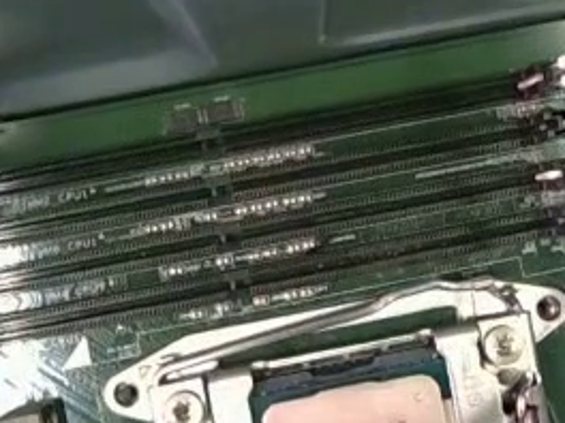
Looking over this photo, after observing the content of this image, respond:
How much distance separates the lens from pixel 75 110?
0.618 feet

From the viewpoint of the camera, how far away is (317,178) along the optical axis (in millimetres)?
184

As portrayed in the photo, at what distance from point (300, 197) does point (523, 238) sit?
5.0 cm

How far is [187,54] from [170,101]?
20 millimetres

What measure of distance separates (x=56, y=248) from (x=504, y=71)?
0.342 feet

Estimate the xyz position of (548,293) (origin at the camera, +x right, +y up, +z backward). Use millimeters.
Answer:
(59, -18, -184)

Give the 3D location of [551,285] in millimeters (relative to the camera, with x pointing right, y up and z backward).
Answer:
(60, -16, -184)

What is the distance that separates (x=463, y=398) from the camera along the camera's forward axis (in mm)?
178

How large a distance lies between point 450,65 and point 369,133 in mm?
23

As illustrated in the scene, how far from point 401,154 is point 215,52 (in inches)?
1.79

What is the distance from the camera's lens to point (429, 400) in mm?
178

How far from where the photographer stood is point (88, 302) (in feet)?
0.61

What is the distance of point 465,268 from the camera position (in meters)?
0.18

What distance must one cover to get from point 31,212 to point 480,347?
10.0cm

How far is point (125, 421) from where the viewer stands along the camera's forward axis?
0.616 ft

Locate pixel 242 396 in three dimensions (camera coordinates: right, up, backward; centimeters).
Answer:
(-0.8, -3.9, -18.1)

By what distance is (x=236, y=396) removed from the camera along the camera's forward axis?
18.1 centimetres

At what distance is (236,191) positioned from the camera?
185 millimetres
